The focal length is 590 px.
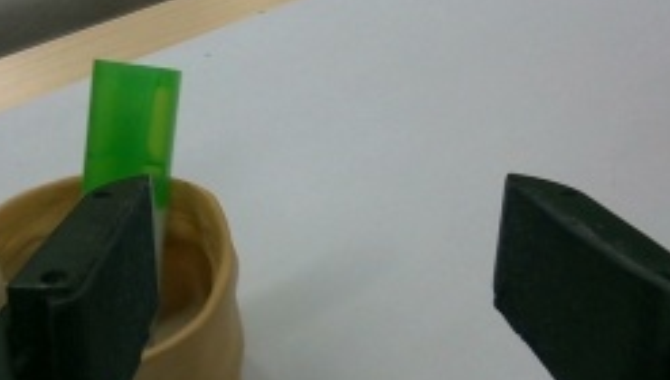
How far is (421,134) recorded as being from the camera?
31.1cm

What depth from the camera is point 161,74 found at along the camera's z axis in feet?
0.510

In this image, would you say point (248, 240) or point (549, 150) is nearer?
point (248, 240)

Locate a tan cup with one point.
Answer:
(172, 324)

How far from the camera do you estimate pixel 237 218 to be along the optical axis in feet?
0.877

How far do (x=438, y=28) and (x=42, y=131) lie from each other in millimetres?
250

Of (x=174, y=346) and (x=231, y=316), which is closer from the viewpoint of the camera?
(x=174, y=346)

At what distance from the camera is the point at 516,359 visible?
0.222m

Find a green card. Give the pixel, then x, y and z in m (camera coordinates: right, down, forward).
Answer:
(131, 126), at (-0.056, -0.017, 0.156)

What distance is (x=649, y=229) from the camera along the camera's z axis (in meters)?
0.269

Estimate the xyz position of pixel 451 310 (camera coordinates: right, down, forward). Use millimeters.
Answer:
(45, 47, 236)

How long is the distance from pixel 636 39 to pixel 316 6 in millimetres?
204

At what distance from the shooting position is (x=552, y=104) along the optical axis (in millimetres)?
330

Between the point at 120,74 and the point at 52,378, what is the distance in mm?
104

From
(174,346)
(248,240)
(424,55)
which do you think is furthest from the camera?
(424,55)

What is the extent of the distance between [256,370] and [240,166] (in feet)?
0.363

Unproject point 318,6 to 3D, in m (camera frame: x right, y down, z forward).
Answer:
(-0.012, -0.128, 0.408)

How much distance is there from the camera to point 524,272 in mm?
97

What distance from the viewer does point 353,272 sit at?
0.813ft
